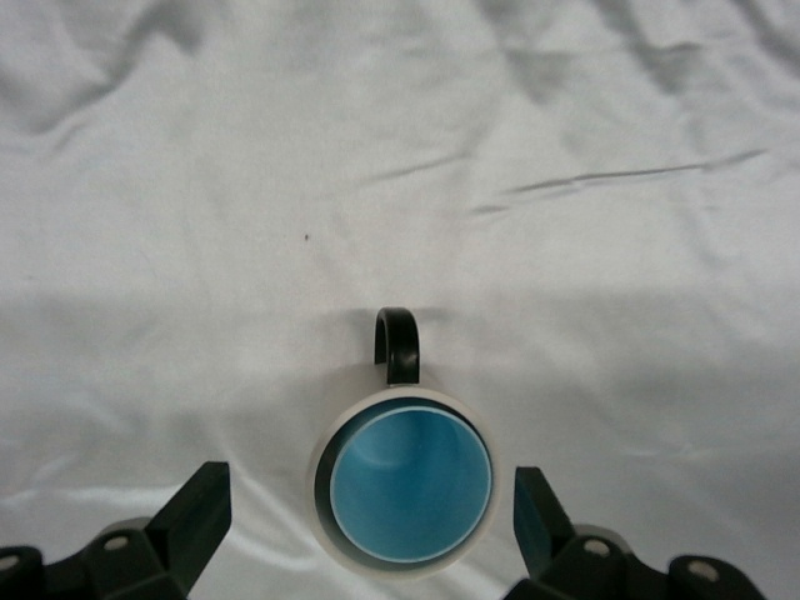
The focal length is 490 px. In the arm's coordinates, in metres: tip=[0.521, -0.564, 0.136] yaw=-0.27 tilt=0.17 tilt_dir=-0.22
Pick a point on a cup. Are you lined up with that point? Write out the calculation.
Cup: at (401, 469)
Going straight down, the gripper lands at: (360, 432)
Error right in the picture ≈ 0.031 m
Error up in the picture ≈ -0.054 m
Picture right, in the arm's axes = (cos(yaw), sin(yaw)) = (cos(-0.27), sin(-0.27)) = (0.964, -0.267)
Picture up, in the arm's axes = (-sin(yaw), cos(yaw)) = (0.267, 0.964)
Move = error right × picture right + error up × picture up = 0.031 × (0.964, -0.267) + (-0.054) × (0.267, 0.964) = (0.015, -0.060) m
New position = tip + move = (0.521, -0.564) + (0.015, -0.060) = (0.536, -0.624) m
Length of the move = √(0.015² + (-0.060)²) = 0.062 m
Lined up (within 0.02 m)? 0.062 ≥ 0.02, so no
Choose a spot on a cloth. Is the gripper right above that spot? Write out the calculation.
Cloth: at (563, 180)
Going straight down, the gripper lands at: (360, 432)
Error right in the picture ≈ 0.142 m
Error up in the picture ≈ 0.128 m
Picture right, in the arm's axes = (cos(yaw), sin(yaw)) = (cos(-0.27), sin(-0.27)) = (0.964, -0.267)
Picture up, in the arm's axes = (-sin(yaw), cos(yaw)) = (0.267, 0.964)
Move = error right × picture right + error up × picture up = 0.142 × (0.964, -0.267) + 0.128 × (0.267, 0.964) = (0.171, 0.085) m
New position = tip + move = (0.521, -0.564) + (0.171, 0.085) = (0.692, -0.479) m
Length of the move = √(0.171² + 0.085²) = 0.191 m
Lined up (within 0.02 m)? 0.191 ≥ 0.02, so no
